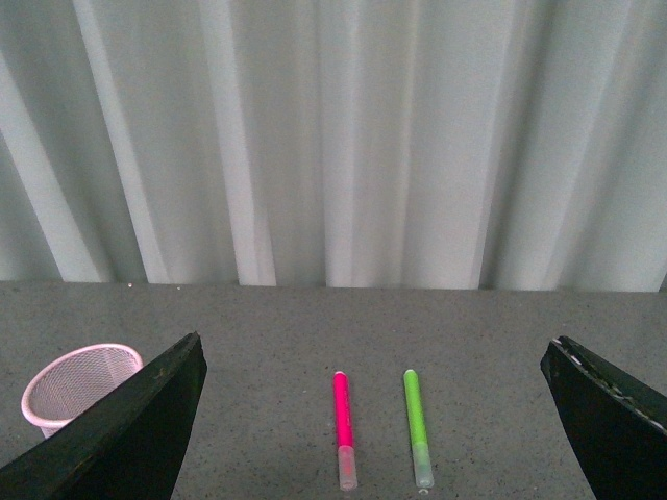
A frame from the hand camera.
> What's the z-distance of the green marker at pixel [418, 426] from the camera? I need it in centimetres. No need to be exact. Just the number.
41
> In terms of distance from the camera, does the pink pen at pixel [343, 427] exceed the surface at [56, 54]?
No
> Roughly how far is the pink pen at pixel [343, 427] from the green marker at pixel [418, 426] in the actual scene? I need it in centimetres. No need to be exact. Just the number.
8
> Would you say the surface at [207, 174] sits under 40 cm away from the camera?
No
